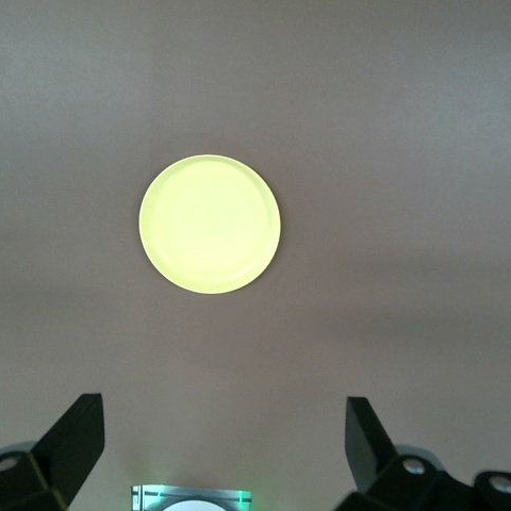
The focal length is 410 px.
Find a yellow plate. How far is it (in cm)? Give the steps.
Position in the image: (209, 212)
Edge pixels: (139, 224), (280, 224)
Size in pixels = 280 - 139 = 141 px
Physical size ~ 18.6 cm
Depth = focal length * physical size / size in pixels = 410 * 18.6 / 141 = 54.1 cm
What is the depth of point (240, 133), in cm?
52.8
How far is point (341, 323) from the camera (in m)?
0.59
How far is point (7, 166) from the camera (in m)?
0.54
